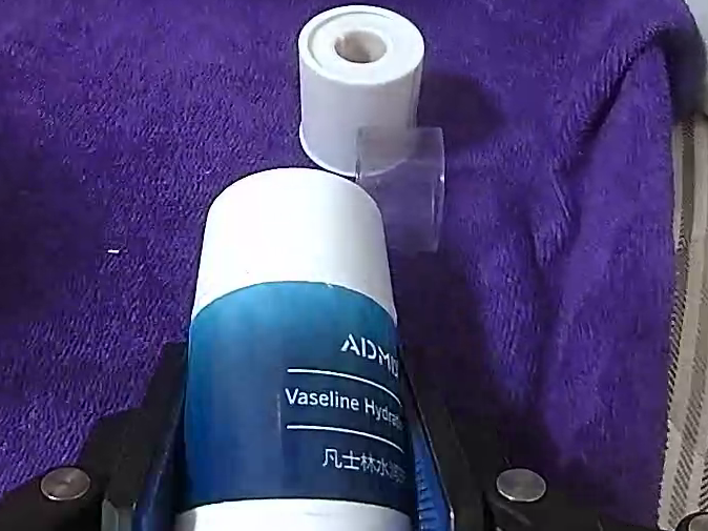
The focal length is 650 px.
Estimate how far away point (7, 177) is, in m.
0.164
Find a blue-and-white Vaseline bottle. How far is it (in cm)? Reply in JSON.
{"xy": [294, 528], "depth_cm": 7.5}
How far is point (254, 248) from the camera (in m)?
0.107
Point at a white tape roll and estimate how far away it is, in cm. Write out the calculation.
Position in the image: (359, 53)
Edge pixels: (300, 90), (418, 90)
Apparent size = 418 - 300 = 118 px
Real size ≈ 2.6 cm
Depth = focal length * real size / apparent size = 650 * 2.6 / 118 = 14.3 cm
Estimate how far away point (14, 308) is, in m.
0.141
